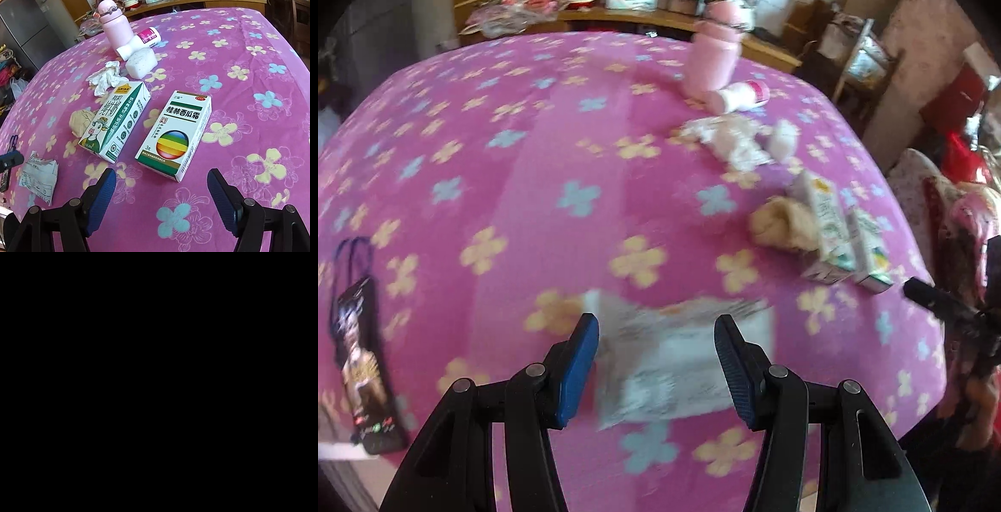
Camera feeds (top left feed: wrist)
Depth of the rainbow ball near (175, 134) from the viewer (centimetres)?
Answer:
15.8 centimetres
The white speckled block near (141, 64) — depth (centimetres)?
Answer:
26.5 centimetres
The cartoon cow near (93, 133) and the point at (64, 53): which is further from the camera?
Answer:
The point at (64, 53)
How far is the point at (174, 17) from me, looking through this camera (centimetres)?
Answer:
49.1 centimetres
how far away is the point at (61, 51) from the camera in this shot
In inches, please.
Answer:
60.0 inches
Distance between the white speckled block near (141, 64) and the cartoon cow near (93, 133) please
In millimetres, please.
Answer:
155 millimetres
